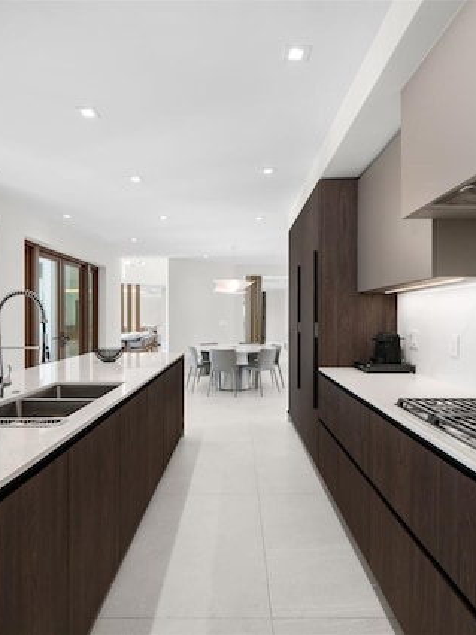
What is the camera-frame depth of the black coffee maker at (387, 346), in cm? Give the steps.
Opposite edges: (371, 355), (403, 355)
Actual size across the view ≈ 23.2 cm
Size in pixels = 403 - 371 = 32 px
Focal length ≈ 470 px
Distance = focal length * actual size / size in pixels = 470 * 23.2 / 32 = 340.8 cm
